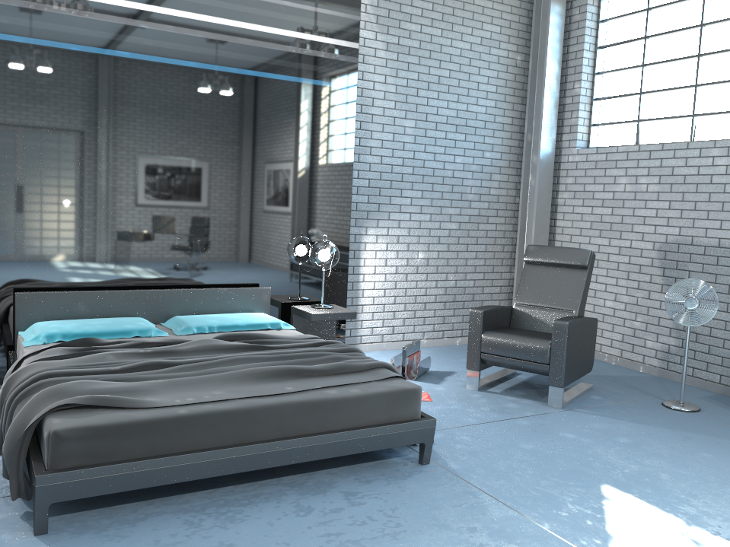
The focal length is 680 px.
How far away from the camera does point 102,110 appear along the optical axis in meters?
4.75

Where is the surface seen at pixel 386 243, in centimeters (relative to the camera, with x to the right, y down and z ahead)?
(20, -28, 625)

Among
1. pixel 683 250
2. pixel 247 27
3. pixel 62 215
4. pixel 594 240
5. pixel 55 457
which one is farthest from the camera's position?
pixel 594 240

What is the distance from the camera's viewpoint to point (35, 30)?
449cm

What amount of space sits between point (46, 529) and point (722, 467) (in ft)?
11.3

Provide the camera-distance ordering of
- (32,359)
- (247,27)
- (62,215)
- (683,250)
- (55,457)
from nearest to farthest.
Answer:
(55,457), (32,359), (62,215), (247,27), (683,250)

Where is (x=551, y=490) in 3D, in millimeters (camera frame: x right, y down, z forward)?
(923, 1074, 3362)

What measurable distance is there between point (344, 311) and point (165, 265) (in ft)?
4.68

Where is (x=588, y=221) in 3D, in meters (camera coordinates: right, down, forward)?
(2.15, -0.50, 6.53)

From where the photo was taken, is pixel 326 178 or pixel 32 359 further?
pixel 326 178

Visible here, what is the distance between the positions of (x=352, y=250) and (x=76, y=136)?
97.2 inches

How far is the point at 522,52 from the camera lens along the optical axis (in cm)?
681

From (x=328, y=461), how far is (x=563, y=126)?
15.1ft

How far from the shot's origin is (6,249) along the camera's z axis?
4553 mm

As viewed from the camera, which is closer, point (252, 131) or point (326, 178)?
point (252, 131)

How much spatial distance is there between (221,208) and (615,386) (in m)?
3.45

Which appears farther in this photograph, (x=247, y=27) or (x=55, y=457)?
(x=247, y=27)

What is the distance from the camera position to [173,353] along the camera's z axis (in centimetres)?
388

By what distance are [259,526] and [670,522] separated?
1.84m

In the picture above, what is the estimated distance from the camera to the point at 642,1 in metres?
6.20

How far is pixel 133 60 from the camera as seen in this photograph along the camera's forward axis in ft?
15.8

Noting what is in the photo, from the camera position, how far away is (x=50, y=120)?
4.60 m

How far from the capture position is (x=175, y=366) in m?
3.55
